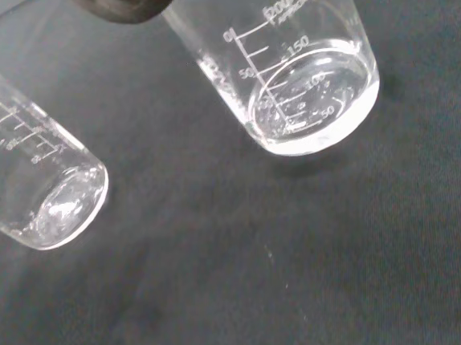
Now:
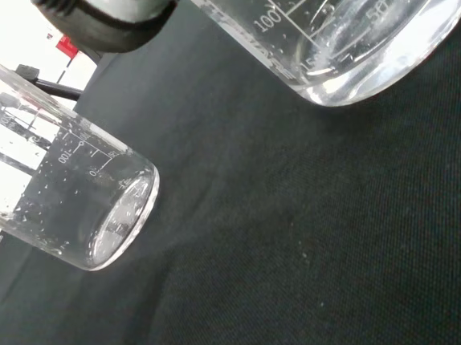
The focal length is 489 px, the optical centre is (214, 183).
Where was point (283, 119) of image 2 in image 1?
[235, 152]
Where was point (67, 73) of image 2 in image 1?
out of view
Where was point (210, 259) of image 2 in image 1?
[186, 250]
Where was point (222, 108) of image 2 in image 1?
[169, 126]
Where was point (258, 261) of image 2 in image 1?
[232, 256]
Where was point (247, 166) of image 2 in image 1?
[208, 183]
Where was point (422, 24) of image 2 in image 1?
[346, 122]
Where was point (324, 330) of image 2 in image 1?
[290, 300]
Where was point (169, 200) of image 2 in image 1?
[126, 197]
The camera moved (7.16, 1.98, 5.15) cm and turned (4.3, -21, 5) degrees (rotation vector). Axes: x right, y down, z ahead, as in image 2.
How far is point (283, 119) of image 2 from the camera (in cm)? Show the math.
In image 1: (235, 152)
Lens distortion: small
With the camera's turn undone = (235, 152) rotated by (-4.3, 21, -5) degrees = (424, 178)
Parallax in x = 424 - 283 = 141 px
Pixels from centre = 424 - 214 = 210 px
Depth = (focal length × move right - pixels from centre × move ahead) / parallax = (489 × 7.16 - 210 × 5.15) / 141 = (3501.24 - 1081.5) / 141 = 2419.74 / 141 = 17.2 cm
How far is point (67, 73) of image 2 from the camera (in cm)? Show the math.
In image 1: out of view, so can't triangulate
Estimated depth ≈ 495.5 cm
